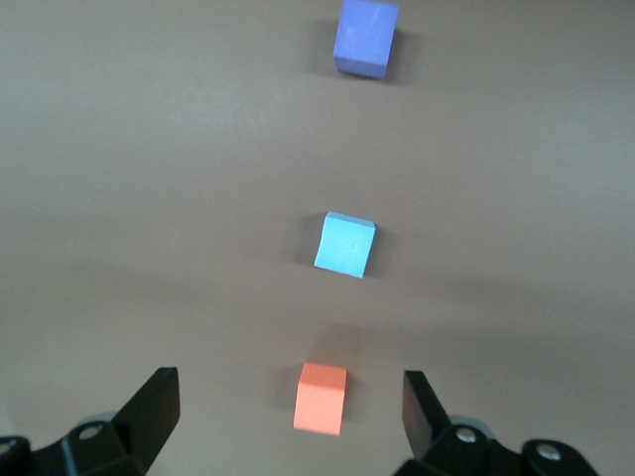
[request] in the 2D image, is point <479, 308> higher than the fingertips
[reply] yes
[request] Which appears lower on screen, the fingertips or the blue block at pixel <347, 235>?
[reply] the fingertips
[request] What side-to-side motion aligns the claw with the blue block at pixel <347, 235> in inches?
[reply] 1.8 in to the right
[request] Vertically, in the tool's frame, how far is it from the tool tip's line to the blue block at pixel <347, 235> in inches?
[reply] 1.2 in up
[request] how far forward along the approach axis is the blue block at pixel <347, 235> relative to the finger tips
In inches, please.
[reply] 11.4 in
